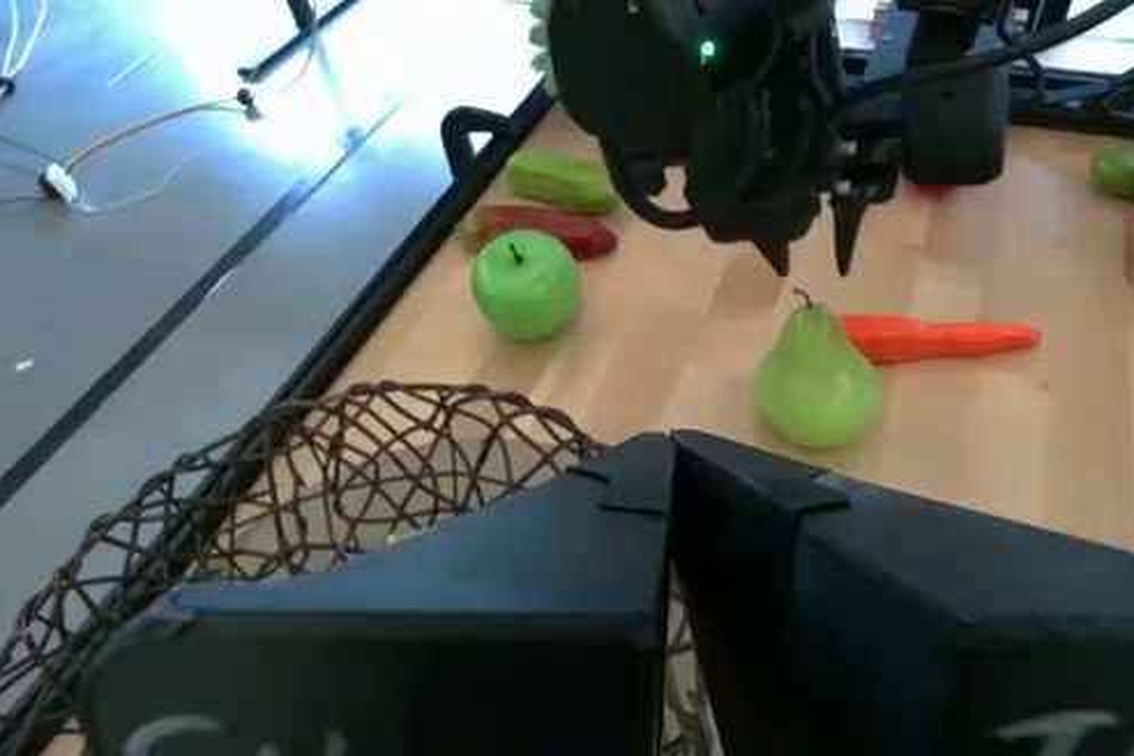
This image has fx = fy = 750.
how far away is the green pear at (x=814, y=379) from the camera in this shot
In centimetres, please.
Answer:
47.0 cm.
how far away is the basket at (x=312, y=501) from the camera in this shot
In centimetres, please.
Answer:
47.0 cm.
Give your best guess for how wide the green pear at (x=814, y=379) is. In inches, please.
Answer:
3.2 in.
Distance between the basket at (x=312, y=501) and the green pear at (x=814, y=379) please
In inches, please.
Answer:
12.8 in.
